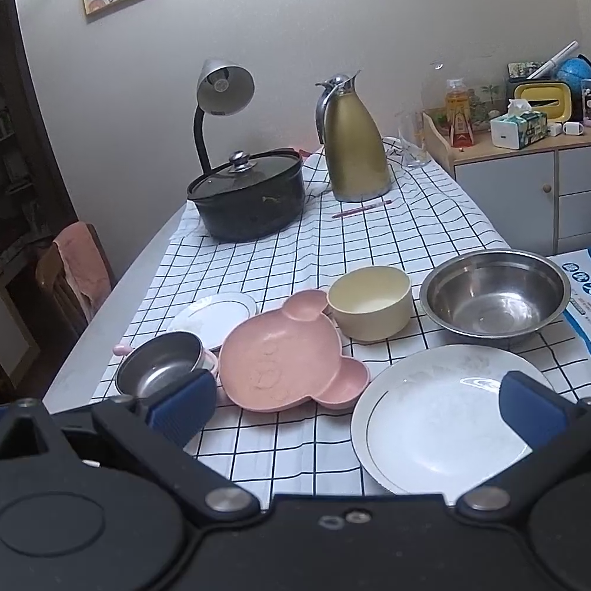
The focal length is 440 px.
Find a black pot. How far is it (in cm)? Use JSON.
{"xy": [256, 195], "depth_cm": 85.6}
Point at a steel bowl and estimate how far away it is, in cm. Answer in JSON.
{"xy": [481, 293], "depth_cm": 58.8}
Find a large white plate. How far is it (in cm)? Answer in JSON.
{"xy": [428, 429], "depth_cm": 41.2}
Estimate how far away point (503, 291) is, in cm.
58.1
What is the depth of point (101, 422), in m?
0.071
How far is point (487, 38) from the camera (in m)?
1.194
